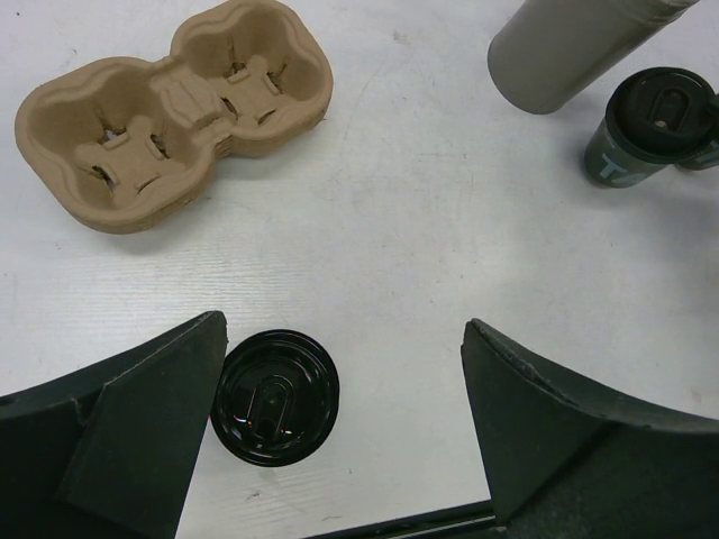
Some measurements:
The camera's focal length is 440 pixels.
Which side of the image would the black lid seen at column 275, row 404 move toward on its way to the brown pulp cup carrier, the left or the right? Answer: left
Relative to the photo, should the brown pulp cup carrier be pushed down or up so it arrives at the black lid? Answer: down
